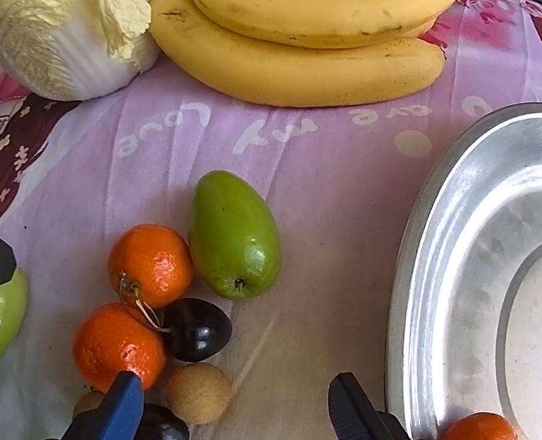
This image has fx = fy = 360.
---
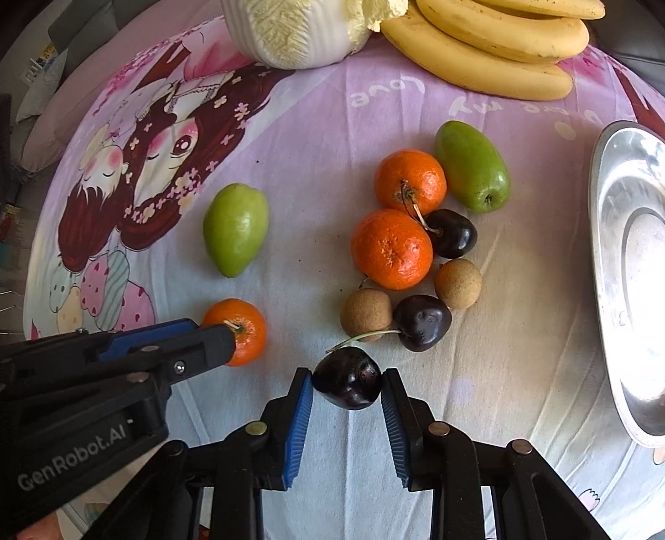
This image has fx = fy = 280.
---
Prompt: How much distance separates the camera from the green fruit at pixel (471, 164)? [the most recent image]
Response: 12.3cm

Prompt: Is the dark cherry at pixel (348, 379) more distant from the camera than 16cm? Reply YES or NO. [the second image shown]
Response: NO

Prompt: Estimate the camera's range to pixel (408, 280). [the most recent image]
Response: 12.2cm

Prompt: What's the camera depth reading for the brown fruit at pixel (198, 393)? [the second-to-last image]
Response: 12.1cm

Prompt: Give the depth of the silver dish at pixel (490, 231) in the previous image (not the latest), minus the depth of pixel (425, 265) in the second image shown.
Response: 2.9cm

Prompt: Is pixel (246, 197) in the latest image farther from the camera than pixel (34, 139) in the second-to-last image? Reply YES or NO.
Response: NO

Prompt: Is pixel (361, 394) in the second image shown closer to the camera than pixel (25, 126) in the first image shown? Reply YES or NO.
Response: YES

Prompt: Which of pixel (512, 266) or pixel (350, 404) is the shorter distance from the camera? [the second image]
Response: Pixel (350, 404)

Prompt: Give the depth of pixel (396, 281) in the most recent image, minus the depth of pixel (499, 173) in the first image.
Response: -2.9cm

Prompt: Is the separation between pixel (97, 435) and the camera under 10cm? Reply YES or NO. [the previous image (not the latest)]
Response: YES

